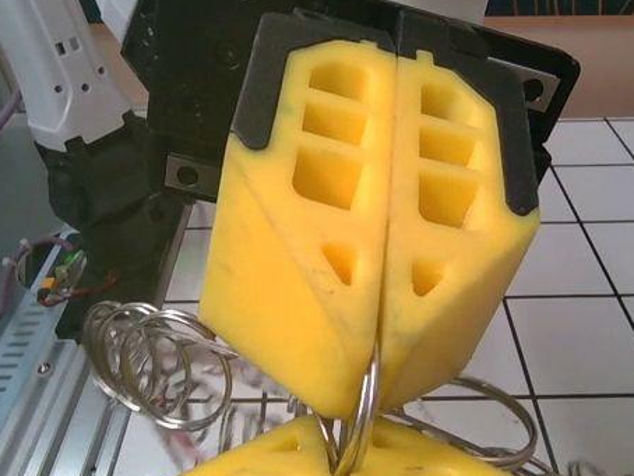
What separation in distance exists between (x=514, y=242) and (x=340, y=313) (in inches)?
1.21

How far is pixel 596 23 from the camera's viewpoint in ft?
2.227

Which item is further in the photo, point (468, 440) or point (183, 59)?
point (468, 440)

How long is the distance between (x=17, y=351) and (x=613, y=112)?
766 millimetres

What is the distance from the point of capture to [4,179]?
64.1cm

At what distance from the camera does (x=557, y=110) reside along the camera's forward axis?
0.454 ft

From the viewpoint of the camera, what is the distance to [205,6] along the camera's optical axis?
11.9 cm

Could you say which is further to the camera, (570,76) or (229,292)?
(570,76)

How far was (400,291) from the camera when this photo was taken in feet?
0.234

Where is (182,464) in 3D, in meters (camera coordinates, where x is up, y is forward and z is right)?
(-0.155, 0.376, -0.092)

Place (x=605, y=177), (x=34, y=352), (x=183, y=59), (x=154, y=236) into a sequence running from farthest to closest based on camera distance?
(x=605, y=177), (x=154, y=236), (x=34, y=352), (x=183, y=59)

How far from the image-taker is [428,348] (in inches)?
2.86

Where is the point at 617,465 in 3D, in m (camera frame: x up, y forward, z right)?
(-0.153, 0.361, 0.202)

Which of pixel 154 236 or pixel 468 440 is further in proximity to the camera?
pixel 154 236

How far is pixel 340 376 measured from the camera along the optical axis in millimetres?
69

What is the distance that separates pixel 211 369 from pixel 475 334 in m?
0.377

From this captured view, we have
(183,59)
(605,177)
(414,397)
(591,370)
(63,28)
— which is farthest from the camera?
(605,177)

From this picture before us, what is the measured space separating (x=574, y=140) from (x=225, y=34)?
64.1 centimetres

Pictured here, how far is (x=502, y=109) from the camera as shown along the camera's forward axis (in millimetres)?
99

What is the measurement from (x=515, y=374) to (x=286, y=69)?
38.4 centimetres

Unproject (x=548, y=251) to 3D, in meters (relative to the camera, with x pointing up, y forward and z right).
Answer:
(-0.013, 0.518, 0.220)

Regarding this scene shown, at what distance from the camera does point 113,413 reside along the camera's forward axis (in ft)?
1.341
